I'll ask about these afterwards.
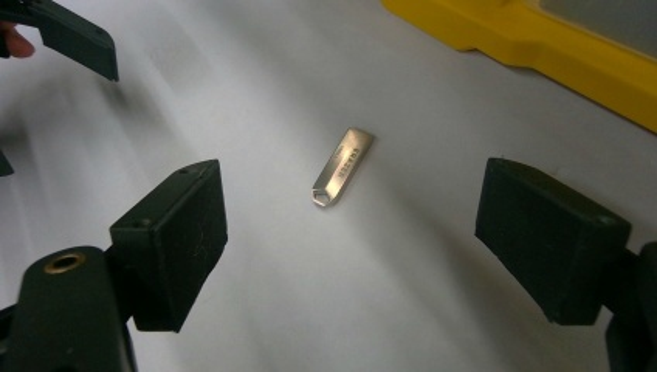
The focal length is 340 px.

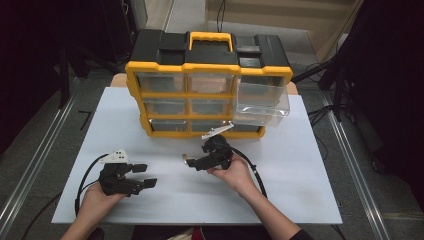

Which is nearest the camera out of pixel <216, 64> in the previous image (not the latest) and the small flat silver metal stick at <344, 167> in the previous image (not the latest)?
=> Should be the small flat silver metal stick at <344, 167> in the previous image (not the latest).
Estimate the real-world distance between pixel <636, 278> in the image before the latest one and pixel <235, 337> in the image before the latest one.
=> Somewhere around 13.0 cm.
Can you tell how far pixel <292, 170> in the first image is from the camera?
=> I'd say 16.1 cm.
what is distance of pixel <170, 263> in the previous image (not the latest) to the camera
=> Around 7.0 cm.
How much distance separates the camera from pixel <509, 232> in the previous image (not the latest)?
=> Pixel <509, 232> in the previous image (not the latest) sits about 8.9 cm away.
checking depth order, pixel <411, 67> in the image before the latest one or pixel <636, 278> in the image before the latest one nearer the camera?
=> Pixel <636, 278> in the image before the latest one, it seems.
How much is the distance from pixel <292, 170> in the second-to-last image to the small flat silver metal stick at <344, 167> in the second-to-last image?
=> About 2.7 cm.
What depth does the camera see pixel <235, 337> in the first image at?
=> It's 13.9 cm away.
